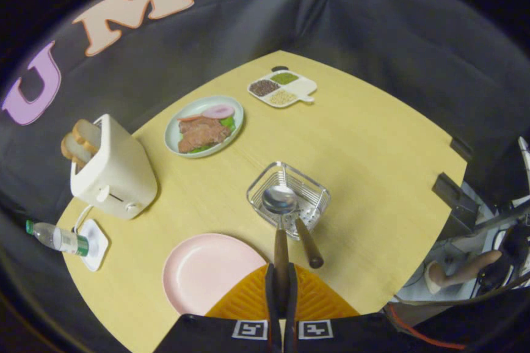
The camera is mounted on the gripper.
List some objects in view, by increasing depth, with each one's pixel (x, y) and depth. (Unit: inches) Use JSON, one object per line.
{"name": "pink plate", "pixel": [199, 271], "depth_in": 11.3}
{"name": "cooked meat", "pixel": [198, 133], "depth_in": 14.9}
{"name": "white divided dish", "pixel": [173, 135], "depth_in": 16.3}
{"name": "white divided dish", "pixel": [300, 89], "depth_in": 18.4}

